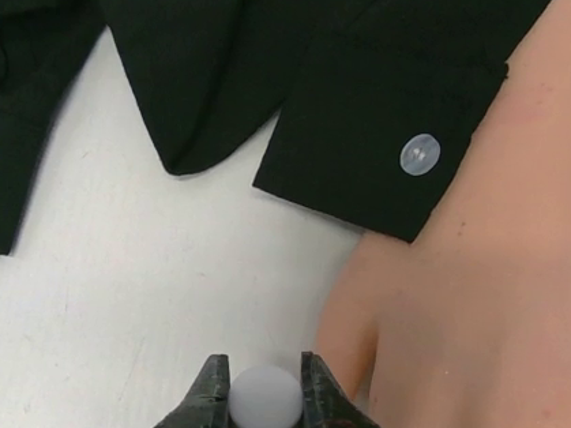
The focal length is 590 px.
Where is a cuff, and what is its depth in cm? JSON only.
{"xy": [374, 98], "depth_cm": 17.0}
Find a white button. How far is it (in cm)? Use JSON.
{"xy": [421, 150], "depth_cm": 16.0}
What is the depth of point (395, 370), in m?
0.156
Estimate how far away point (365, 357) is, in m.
0.169
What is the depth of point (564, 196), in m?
0.146
